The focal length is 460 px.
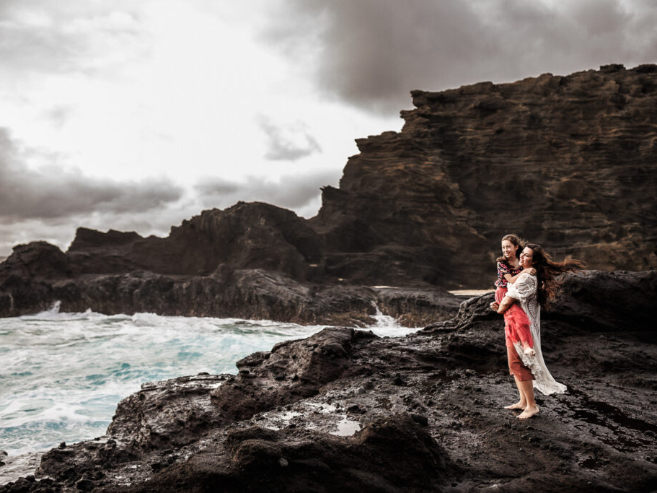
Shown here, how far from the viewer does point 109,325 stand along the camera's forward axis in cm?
1819

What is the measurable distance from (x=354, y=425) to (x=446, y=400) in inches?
39.9

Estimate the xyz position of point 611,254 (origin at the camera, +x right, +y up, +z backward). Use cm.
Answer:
(1661, -47, -2737)

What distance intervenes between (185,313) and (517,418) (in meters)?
20.2

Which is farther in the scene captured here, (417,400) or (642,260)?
(642,260)

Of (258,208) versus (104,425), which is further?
(258,208)

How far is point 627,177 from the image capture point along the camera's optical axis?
3070 centimetres

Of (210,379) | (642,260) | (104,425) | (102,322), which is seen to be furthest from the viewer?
(642,260)

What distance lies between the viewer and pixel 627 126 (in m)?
31.2

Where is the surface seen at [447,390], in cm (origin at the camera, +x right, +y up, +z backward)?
(112, -135, -437)

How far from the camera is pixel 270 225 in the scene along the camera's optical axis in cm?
2793

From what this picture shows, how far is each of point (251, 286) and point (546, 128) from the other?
24.1 meters

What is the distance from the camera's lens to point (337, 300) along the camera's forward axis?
20440 mm

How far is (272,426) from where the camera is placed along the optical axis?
3.58 m

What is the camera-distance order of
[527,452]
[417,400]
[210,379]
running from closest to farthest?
[527,452] → [417,400] → [210,379]

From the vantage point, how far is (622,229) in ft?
93.6

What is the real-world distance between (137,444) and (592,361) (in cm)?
478

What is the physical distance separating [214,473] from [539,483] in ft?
5.94

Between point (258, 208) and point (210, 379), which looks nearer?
point (210, 379)

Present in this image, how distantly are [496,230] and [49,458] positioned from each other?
30790 millimetres

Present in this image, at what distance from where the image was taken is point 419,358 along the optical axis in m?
5.35

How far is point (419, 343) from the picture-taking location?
5772 mm

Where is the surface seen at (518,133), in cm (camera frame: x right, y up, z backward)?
(1331, 787, -3254)
